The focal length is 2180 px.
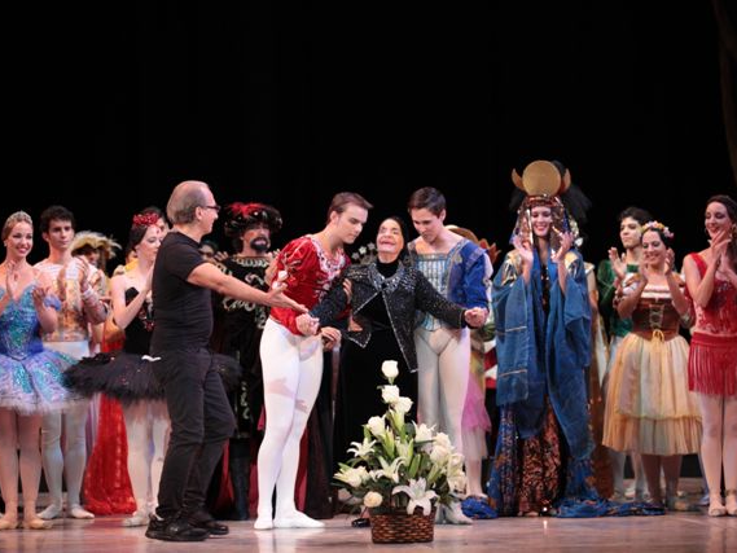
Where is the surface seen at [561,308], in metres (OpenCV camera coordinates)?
(0.99, 0.17, 11.18)

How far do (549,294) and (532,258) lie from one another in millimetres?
207

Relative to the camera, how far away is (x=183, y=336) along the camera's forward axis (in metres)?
9.24

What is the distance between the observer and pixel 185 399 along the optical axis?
9149mm

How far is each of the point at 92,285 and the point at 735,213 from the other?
138 inches

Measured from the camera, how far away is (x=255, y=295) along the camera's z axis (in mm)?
9008

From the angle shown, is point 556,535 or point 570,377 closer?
point 556,535

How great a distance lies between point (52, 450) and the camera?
11.1m

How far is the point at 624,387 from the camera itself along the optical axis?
449 inches

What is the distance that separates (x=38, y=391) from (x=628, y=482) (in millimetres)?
4908

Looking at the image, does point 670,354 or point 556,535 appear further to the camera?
point 670,354

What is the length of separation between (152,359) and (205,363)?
1.13ft

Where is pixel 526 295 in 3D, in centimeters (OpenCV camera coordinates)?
(81, 10, 1123)

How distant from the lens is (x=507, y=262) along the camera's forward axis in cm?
1142

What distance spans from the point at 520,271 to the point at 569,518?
1338 mm

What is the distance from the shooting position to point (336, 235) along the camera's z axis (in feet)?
33.3

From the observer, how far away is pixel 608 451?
476 inches

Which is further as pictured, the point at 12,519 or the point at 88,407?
the point at 88,407

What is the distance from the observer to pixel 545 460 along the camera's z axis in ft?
36.6

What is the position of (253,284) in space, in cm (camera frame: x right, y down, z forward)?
(-59, 4, 1109)

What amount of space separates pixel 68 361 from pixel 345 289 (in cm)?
161
